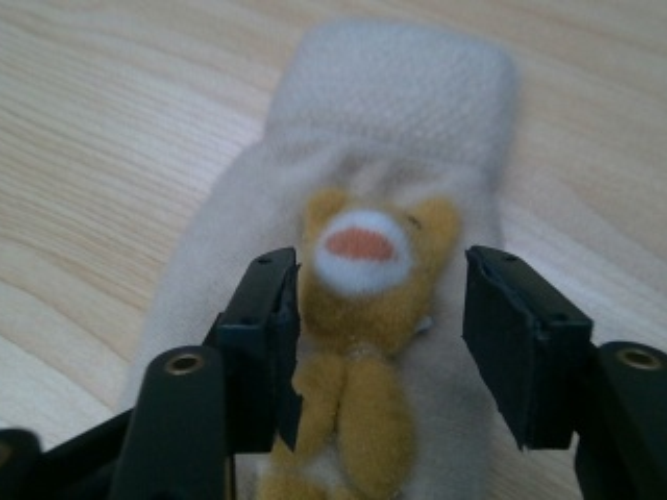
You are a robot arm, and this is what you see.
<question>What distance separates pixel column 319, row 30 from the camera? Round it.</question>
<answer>Approximately 16 cm</answer>
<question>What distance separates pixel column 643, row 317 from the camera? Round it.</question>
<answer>Approximately 13 cm</answer>
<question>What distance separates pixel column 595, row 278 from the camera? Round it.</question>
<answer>Approximately 13 cm</answer>
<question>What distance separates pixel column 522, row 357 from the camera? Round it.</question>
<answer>Approximately 7 cm</answer>
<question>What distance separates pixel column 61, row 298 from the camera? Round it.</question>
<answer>Approximately 14 cm</answer>
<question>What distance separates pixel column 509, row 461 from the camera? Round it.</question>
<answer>Approximately 11 cm</answer>
